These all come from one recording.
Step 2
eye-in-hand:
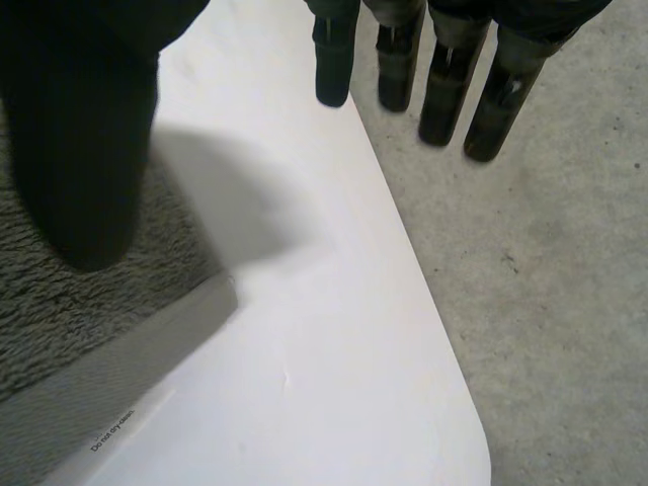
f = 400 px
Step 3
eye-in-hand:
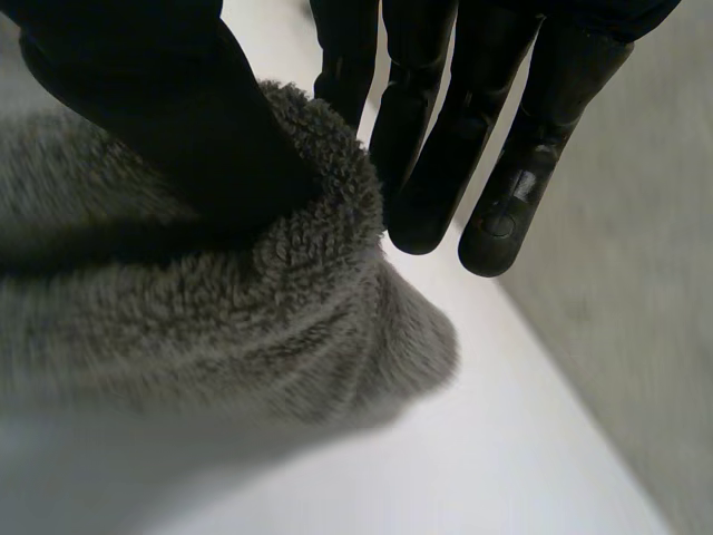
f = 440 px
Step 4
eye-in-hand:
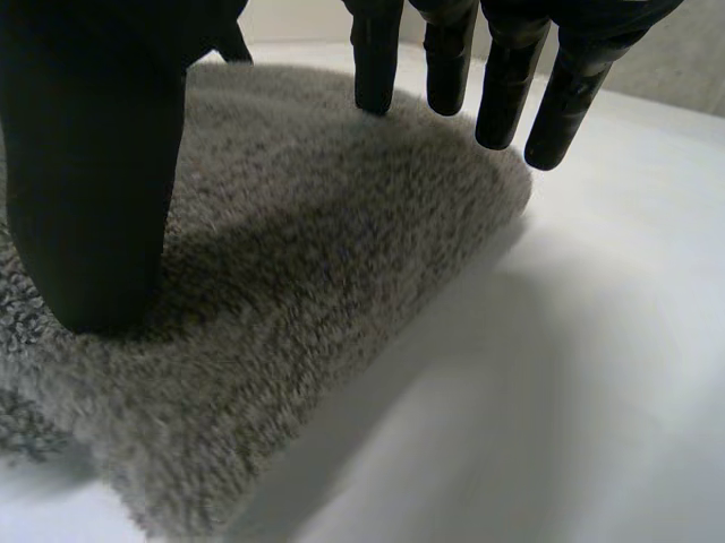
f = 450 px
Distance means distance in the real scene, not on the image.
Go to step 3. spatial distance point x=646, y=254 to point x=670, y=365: 14 cm
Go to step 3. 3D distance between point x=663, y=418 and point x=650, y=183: 30 cm
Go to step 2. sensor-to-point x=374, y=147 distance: 55 cm
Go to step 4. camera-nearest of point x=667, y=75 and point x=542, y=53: Point x=667, y=75
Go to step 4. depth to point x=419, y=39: 82 cm
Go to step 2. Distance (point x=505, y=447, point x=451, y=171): 37 cm
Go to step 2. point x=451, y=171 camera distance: 51 cm
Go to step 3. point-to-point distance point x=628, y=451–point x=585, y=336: 16 cm
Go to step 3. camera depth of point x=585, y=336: 60 cm
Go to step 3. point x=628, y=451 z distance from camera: 57 cm
